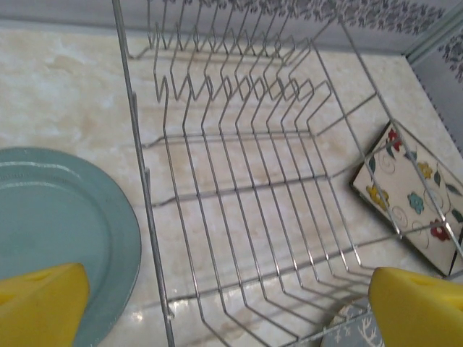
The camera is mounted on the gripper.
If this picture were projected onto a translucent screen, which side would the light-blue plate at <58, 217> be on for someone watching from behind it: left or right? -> Right
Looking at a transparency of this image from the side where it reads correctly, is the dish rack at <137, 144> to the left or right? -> Left
